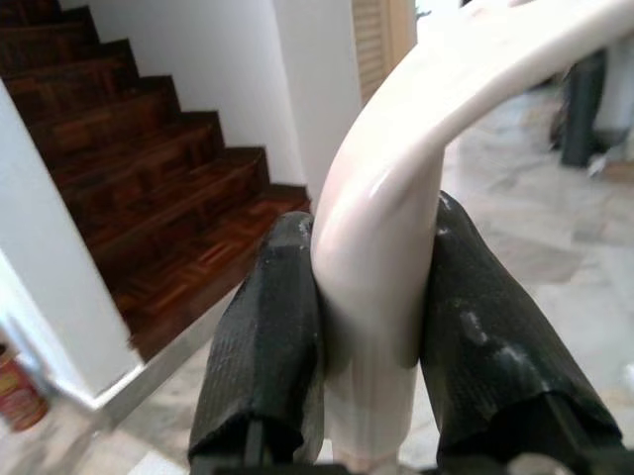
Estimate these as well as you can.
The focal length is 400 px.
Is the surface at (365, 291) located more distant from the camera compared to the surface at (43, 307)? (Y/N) N
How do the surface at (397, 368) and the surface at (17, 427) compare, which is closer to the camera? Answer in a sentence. The surface at (397, 368) is nearer.
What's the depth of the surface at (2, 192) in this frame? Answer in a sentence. It's roughly 770 millimetres from the lens.
